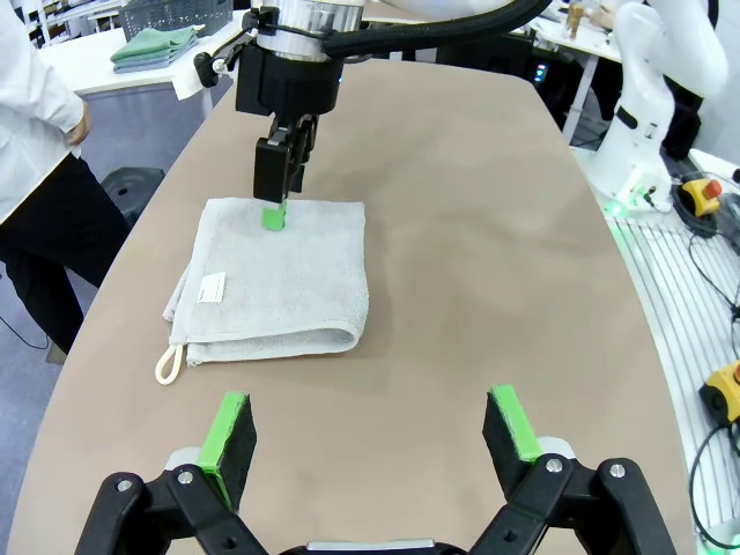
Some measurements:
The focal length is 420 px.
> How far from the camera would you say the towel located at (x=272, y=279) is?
roughly 386 mm
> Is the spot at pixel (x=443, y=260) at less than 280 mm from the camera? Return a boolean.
false
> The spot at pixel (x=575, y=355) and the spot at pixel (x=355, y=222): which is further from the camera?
the spot at pixel (x=355, y=222)
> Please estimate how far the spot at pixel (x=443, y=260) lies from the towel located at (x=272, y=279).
roughly 177 mm
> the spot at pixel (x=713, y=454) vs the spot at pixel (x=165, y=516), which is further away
the spot at pixel (x=713, y=454)
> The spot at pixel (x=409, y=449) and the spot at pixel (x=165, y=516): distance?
roughly 247 mm
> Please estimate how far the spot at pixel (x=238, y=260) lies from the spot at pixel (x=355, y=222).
roughly 127 mm
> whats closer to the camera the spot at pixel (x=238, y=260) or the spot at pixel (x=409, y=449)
the spot at pixel (x=409, y=449)
